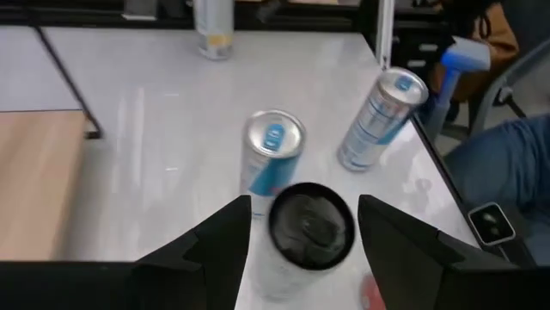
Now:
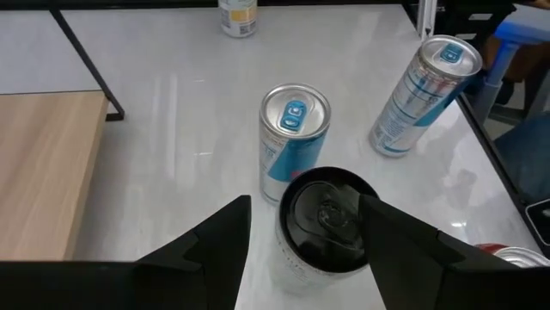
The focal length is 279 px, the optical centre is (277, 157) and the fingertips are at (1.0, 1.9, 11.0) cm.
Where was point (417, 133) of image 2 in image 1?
[378, 150]
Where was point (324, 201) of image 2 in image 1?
[304, 211]
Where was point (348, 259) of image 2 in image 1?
[325, 259]
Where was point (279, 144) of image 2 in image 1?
[261, 162]
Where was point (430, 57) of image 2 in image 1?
[386, 86]
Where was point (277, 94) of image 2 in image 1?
[258, 118]
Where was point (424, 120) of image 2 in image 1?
[384, 139]
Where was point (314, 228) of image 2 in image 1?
[297, 234]
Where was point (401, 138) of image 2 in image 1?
[365, 154]
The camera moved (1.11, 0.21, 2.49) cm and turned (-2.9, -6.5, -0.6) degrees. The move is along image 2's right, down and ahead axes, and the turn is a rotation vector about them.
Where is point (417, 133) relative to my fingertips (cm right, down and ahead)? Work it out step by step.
Same point in image 1: (378, 150)
Lens distortion: small
Without the rotation = (378, 150) rotated by (2.9, 6.5, 0.6) degrees = (416, 136)
Shift in y = 136 − 133 = 3 px, too small to triangulate
Depth by eye ≈ 29.8 cm
Right of the camera = (x − centre x) × depth ÷ focal length = (417 − 277) × 29.8 ÷ 279 = 15.0 cm
Down from the camera = (y − centre y) × depth ÷ focal length = (133 − 157) × 29.8 ÷ 279 = -2.6 cm
From the fingertips = (right, down, depth) − fingertips = (15.0, -2.6, 29.8) − (1.0, 1.9, 11.0) = (14.0, -4.5, 18.8) cm
Would closing now pinch that exact spot? no
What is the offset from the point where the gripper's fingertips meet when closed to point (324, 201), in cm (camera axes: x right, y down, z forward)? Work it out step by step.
Same point in image 1: (304, 211)
Lens distortion: small
Without the rotation = (304, 211) rotated by (2.9, 6.5, 0.6) degrees = (336, 198)
Shift in x = 336 − 324 = 12 px
Pixels from centre = 336 − 277 = 59 px
Depth = (focal length × move right − pixels from centre × move ahead) ÷ shift = (279 × 1.11 − 59 × 2.49) ÷ 12 = (309.69 − 146.91) ÷ 12 = 162.78 ÷ 12 = 13.6 cm
Right of the camera = (x − centre x) × depth ÷ focal length = (324 − 277) × 13.6 ÷ 279 = 2.3 cm
Down from the camera = (y − centre y) × depth ÷ focal length = (201 − 157) × 13.6 ÷ 279 = 2.1 cm
From the fingertips = (right, down, depth) − fingertips = (2.3, 2.1, 13.6) − (1.0, 1.9, 11.0) = (1.3, 0.2, 2.6) cm
Would closing now pinch that exact spot? no
